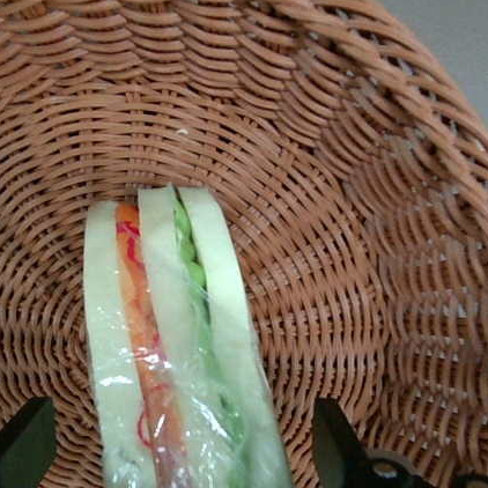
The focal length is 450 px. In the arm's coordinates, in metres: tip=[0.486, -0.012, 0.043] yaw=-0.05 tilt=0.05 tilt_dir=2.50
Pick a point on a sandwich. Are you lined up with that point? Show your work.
Sandwich: at (183, 372)
Where the gripper would land: (187, 406)
Gap right in the picture ≈ 0.003 m
Gap up in the picture ≈ 0.027 m
Picture right, in the arm's axes = (cos(yaw), sin(yaw)) = (cos(-0.05), sin(-0.05)) = (0.999, -0.050)
Picture up, in the arm's axes = (-sin(yaw), cos(yaw)) = (0.050, 0.999)
Move = gap right · picture right + gap up · picture up = 0.003 · (0.999, -0.050) + 0.027 · (0.050, 0.999) = (0.004, 0.027) m
Goal = tip + move = (0.486, -0.012) + (0.004, 0.027) = (0.490, 0.015) m
Length of the move = √(0.004² + 0.027²) = 0.027 m
Lined up (within 0.02 m)? 0.027 ≥ 0.02, so no
